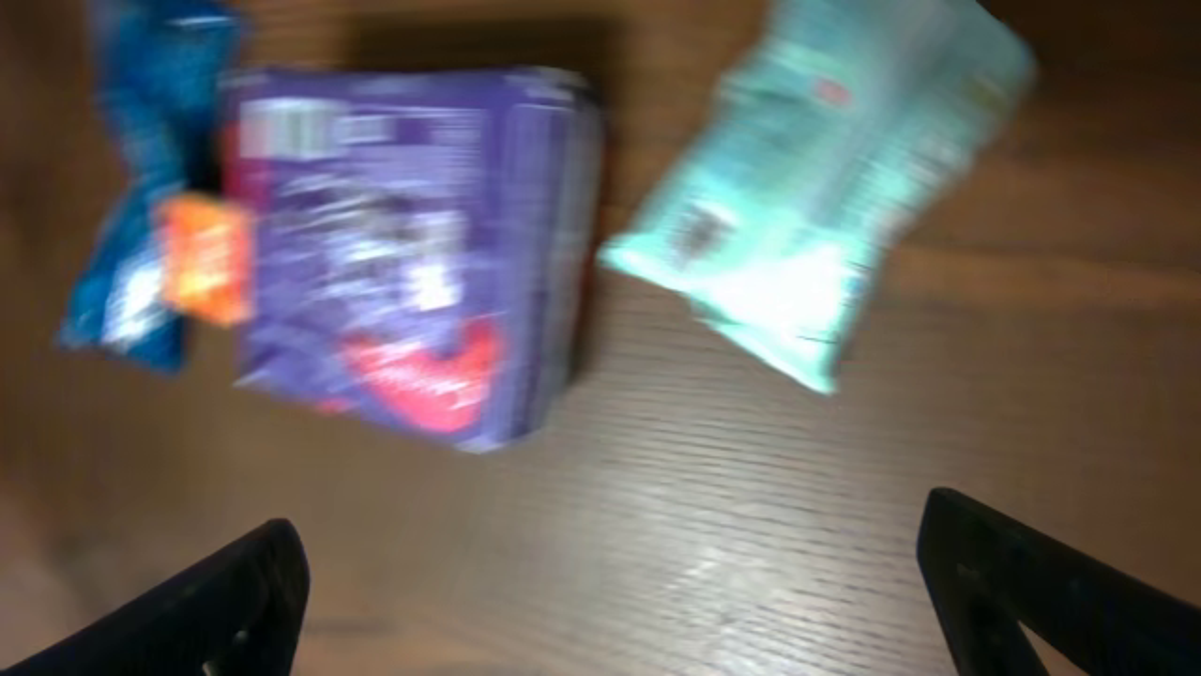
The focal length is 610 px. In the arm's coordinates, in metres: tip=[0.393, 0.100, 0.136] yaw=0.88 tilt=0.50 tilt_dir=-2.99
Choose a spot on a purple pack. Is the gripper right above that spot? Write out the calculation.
Purple pack: pixel (415, 177)
Spot straight below the gripper: (743, 391)
Offset right in the image ≈ -0.099 m
Offset up in the image ≈ 0.075 m
Image right, in the arm's axes = (cos(yaw), sin(yaw)) = (cos(0.88), sin(0.88)) = (0.637, 0.771)
Image up, in the arm's axes = (-sin(yaw), cos(yaw)) = (-0.771, 0.637)
Move = offset right × image right + offset up × image up = -0.099 × (0.637, 0.771) + 0.075 × (-0.771, 0.637) = (-0.121, -0.029) m
Goal = tip + move = (0.393, 0.100) + (-0.121, -0.029) = (0.272, 0.071) m
Length of the move = √((-0.121)² + (-0.029)²) = 0.124 m
Lined up (within 0.02 m)? 0.124 ≥ 0.02, so no
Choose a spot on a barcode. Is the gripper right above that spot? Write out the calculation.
Barcode: pixel (289, 124)
Spot straight below the gripper: (743, 391)
Offset right in the image ≈ -0.157 m
Offset up in the image ≈ 0.097 m
Image right, in the arm's axes = (cos(yaw), sin(yaw)) = (cos(0.88), sin(0.88)) = (0.637, 0.771)
Image up, in the arm's axes = (-sin(yaw), cos(yaw)) = (-0.771, 0.637)
Move = offset right × image right + offset up × image up = -0.157 × (0.637, 0.771) + 0.097 × (-0.771, 0.637) = (-0.175, -0.059) m
Goal = tip + move = (0.393, 0.100) + (-0.175, -0.059) = (0.218, 0.041) m
Length of the move = √((-0.175)² + (-0.059)²) = 0.185 m
Lined up (within 0.02 m)? 0.185 ≥ 0.02, so no
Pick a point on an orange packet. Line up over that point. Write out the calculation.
Orange packet: pixel (207, 224)
Spot straight below the gripper: (743, 391)
Offset right in the image ≈ -0.232 m
Offset up in the image ≈ 0.065 m
Image right, in the arm's axes = (cos(yaw), sin(yaw)) = (cos(0.88), sin(0.88)) = (0.637, 0.771)
Image up, in the arm's axes = (-sin(yaw), cos(yaw)) = (-0.771, 0.637)
Move = offset right × image right + offset up × image up = -0.232 × (0.637, 0.771) + 0.065 × (-0.771, 0.637) = (-0.198, -0.137) m
Goal = tip + move = (0.393, 0.100) + (-0.198, -0.137) = (0.195, -0.037) m
Length of the move = √((-0.198)² + (-0.137)²) = 0.241 m
Lined up before the move (within 0.02 m)? 0.241 ≥ 0.02, so no
